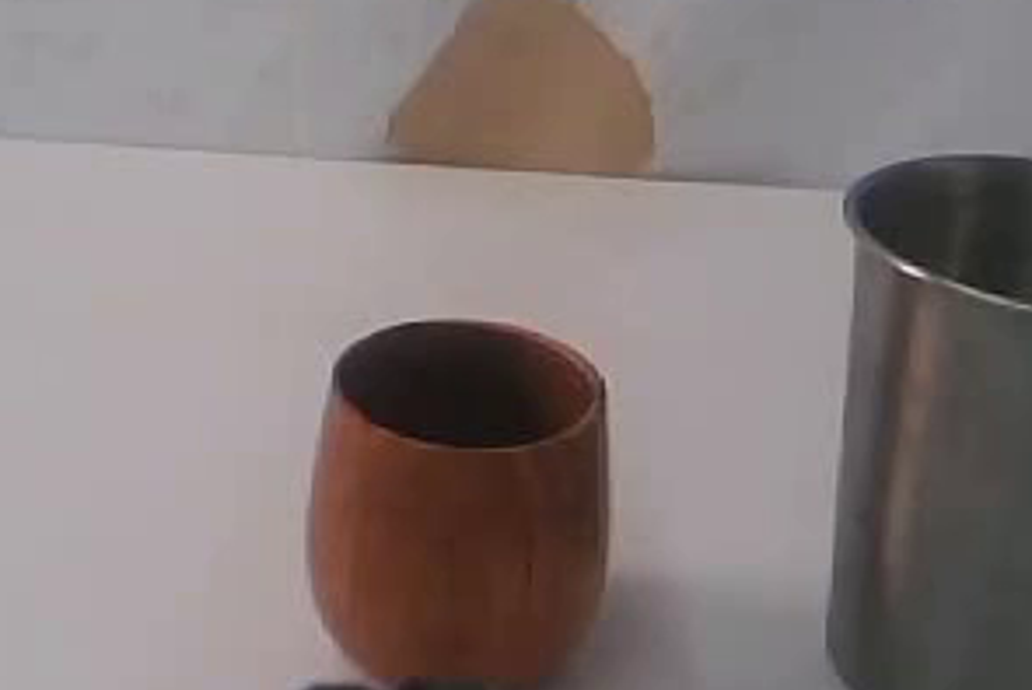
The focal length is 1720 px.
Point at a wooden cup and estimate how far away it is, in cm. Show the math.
Location: (460, 513)
Opposite edges: (314, 493), (607, 515)
Apparent span = sqrt((607 - 314)**2 + (515 - 493)**2) = 294 px
True span ~ 6.8 cm
Distance from the camera = focal length * true span / apparent span = 1720 * 6.8 / 294 = 39.8 cm
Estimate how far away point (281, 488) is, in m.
0.496
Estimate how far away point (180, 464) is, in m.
0.505
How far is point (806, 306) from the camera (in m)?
0.621
